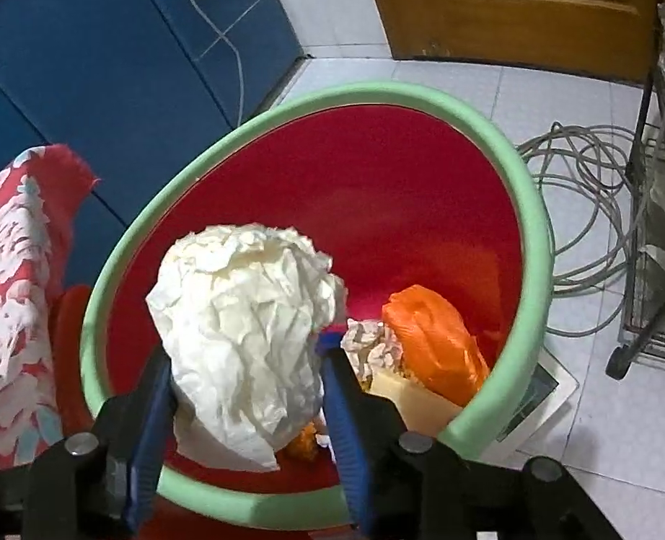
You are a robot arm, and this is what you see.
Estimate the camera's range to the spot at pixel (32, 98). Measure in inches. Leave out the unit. 24.0
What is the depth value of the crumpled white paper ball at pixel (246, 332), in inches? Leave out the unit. 3.9
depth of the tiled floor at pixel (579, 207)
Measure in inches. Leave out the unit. 30.0
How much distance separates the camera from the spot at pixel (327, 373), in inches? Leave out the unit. 4.2
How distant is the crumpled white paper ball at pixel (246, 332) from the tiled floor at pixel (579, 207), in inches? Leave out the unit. 33.2
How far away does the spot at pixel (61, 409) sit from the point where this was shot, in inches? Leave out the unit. 7.9
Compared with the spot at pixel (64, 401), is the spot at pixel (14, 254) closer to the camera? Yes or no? No
